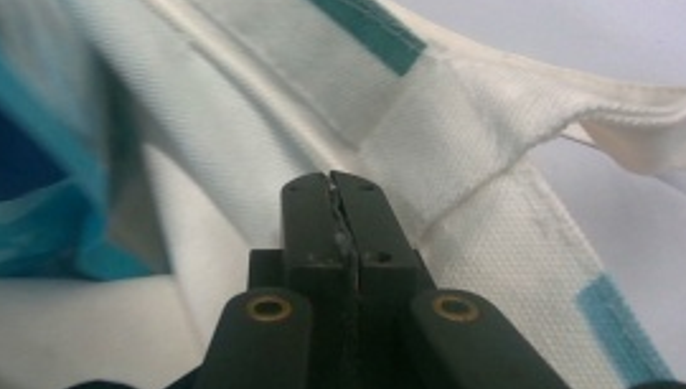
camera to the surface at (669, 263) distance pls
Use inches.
About 7.1 in from the camera.

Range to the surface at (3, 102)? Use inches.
Looks like 3.0 in.

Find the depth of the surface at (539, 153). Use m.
I'd say 0.196 m.

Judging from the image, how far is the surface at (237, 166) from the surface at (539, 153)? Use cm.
About 11.8 cm apart.

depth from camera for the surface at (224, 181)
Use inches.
4.7 in from the camera.

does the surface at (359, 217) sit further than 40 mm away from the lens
Yes

